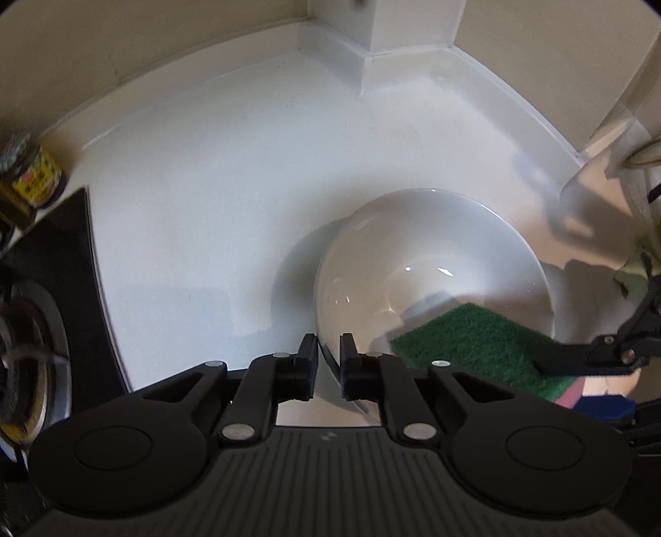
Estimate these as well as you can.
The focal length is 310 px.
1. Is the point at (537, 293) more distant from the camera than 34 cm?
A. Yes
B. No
B
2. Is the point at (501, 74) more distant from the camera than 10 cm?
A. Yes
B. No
A
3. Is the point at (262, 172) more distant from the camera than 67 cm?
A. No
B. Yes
A
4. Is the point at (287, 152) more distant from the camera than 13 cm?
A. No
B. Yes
B
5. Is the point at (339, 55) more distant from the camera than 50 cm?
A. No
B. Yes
A
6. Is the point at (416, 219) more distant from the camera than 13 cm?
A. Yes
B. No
A
